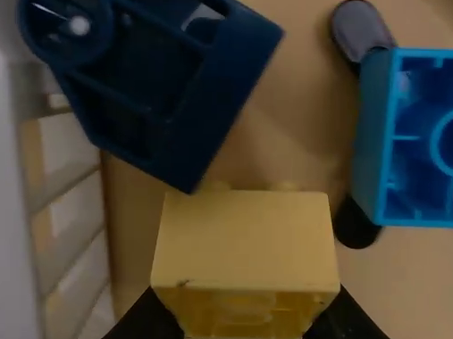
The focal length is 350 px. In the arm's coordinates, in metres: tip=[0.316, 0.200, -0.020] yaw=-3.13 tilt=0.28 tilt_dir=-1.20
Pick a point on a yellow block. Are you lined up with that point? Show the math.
Yellow block: pixel (244, 242)
Where the gripper would land: (243, 282)
Error right in the picture ≈ 0.003 m
Error up in the picture ≈ 0.023 m
Picture right, in the arm's axes = (cos(yaw), sin(yaw)) = (cos(-3.13), sin(-3.13)) = (-1.000, -0.012)
Picture up, in the arm's axes = (-sin(yaw), cos(yaw)) = (0.012, -1.000)
Move = error right × picture right + error up × picture up = 0.003 × (-1.000, -0.012) + 0.023 × (0.012, -1.000) = (-0.003, -0.023) m
Goal = tip + move = (0.316, 0.200) + (-0.003, -0.023) = (0.313, 0.177) m
Length of the move = √((-0.003)² + (-0.023)²) = 0.023 m
Lined up (within 0.02 m)? 0.023 ≥ 0.02, so no
